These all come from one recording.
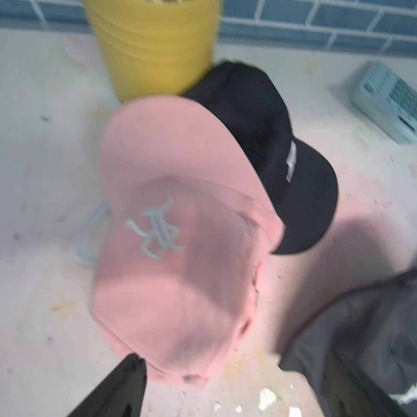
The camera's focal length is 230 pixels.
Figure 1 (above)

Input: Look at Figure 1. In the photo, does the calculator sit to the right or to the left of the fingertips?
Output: right
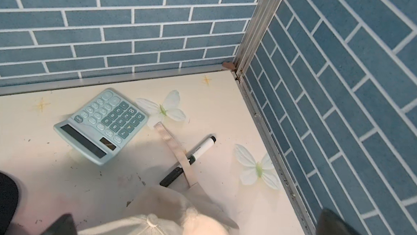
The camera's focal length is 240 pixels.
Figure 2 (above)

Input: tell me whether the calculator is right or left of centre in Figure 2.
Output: left
